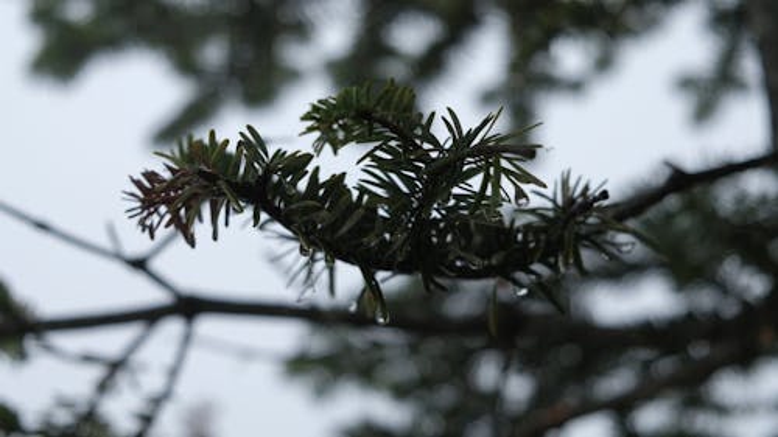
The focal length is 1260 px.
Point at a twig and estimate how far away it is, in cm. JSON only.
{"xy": [114, 372], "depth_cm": 58.0}
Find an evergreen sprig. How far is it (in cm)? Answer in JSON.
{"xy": [389, 195], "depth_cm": 39.8}
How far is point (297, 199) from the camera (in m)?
0.394
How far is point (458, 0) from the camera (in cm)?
86.5
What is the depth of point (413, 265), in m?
0.410
